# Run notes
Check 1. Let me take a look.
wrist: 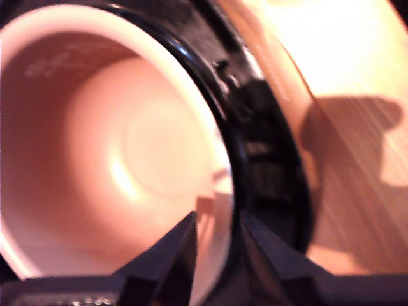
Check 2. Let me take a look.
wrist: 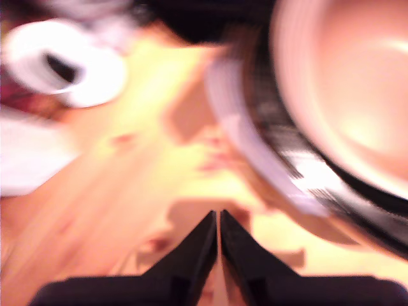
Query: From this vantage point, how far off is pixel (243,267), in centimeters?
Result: ~8.3 centimeters.
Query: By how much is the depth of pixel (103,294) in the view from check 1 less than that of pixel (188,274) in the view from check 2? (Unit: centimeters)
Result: 2.4 centimeters.
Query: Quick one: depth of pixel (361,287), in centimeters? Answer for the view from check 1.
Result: ~5.4 centimeters.
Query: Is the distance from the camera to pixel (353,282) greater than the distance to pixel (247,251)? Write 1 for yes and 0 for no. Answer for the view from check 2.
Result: 0
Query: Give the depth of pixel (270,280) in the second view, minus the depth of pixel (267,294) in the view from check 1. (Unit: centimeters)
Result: -3.4 centimeters.
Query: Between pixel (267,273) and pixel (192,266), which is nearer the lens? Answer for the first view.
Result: Pixel (267,273).
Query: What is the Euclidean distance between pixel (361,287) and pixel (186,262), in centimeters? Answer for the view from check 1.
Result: ~6.4 centimeters.
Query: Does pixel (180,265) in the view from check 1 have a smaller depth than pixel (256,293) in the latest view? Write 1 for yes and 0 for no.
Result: 0
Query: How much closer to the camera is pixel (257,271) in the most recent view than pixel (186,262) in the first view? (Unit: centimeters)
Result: 2.4 centimeters.
